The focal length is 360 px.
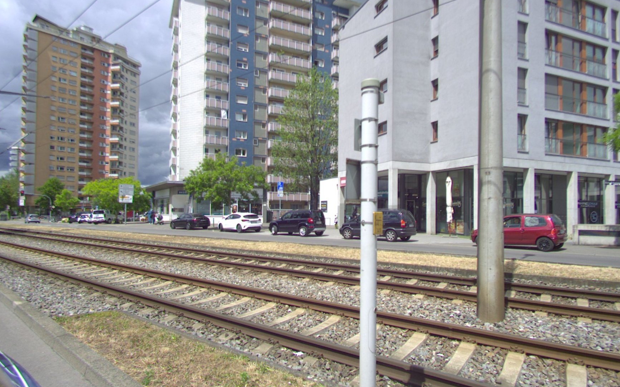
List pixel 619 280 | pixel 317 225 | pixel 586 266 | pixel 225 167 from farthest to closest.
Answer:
1. pixel 225 167
2. pixel 317 225
3. pixel 586 266
4. pixel 619 280

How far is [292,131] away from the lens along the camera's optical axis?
4870cm

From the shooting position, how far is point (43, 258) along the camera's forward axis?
12706mm

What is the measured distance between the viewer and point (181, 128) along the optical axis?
54.1 meters

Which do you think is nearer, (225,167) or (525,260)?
(525,260)

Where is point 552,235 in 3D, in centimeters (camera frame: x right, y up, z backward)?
(912, -156, -1356)

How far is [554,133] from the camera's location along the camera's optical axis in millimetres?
23492

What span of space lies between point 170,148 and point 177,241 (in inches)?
1843

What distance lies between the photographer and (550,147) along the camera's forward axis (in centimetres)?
2310

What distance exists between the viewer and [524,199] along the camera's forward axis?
25.1m

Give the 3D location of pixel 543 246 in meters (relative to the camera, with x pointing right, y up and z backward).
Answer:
(8.94, -1.98, -13.82)

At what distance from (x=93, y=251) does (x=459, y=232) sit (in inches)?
826

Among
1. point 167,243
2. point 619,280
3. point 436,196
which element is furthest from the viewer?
point 436,196

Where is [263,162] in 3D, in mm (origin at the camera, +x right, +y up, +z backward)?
(-7620, 4938, -58535)

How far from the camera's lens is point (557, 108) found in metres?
23.4

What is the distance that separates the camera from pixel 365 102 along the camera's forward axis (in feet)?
7.64

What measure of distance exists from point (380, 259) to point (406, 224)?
7.46 m

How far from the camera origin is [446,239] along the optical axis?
2169 centimetres

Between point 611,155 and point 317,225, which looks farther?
point 611,155

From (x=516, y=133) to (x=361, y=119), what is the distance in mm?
22964

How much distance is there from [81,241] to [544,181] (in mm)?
31539

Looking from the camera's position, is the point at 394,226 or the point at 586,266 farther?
the point at 394,226

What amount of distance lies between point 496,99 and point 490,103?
0.26ft
